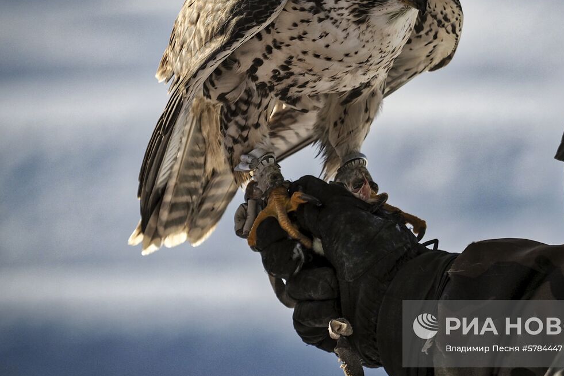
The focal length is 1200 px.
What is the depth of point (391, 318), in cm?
122.8
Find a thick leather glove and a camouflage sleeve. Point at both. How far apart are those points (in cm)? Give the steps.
Thick leather glove: at (344, 267), depth ≈ 131.4 cm
Camouflage sleeve: at (476, 283), depth ≈ 116.1 cm
Offset in the image plane ≈ 13.5 cm
Depth offset = 131.4 - 116.1 = 15.3 cm
Distance = sqrt(offset in the image plane^2 + depth offset^2) = sqrt(13.5^2 + 15.3^2) = 20.4 cm
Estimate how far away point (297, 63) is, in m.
1.582
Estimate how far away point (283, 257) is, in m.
1.425
